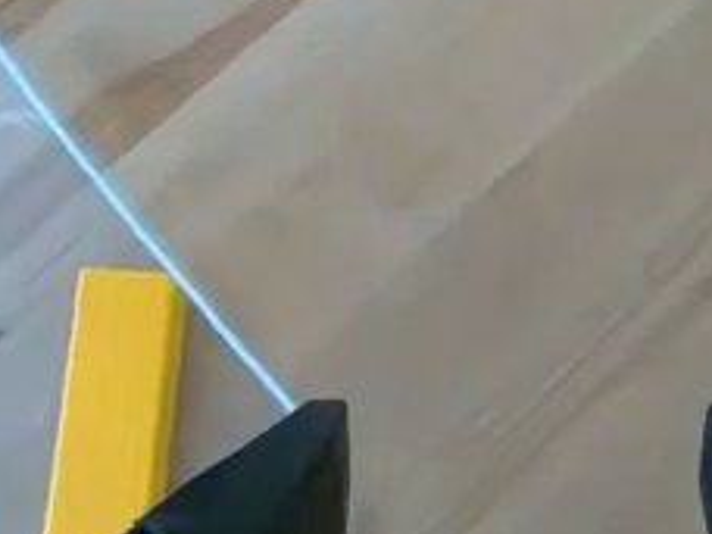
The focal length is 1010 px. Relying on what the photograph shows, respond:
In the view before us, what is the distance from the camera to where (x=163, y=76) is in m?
0.335

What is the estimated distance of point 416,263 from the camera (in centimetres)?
30.8

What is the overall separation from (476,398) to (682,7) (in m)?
0.139

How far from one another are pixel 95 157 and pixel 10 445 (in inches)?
3.65

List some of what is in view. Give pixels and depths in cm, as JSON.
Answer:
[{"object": "yellow bar", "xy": [110, 423], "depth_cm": 29.2}]

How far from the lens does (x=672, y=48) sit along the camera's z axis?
0.310 metres

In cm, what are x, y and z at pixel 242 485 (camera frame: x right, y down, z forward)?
(-0.9, 1.8, 8.4)

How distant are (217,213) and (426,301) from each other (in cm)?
7.2

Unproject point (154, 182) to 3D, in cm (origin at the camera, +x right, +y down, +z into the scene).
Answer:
(-6.3, -2.6, 32.7)

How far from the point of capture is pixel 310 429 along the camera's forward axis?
9.7 cm

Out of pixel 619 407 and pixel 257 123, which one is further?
pixel 257 123

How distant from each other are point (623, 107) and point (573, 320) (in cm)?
6.9

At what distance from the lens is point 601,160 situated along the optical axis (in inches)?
12.04

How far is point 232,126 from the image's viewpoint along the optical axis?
0.327 m

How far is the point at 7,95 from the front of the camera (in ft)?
1.121

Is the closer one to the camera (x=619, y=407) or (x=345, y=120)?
(x=619, y=407)

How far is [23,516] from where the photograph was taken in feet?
1.017
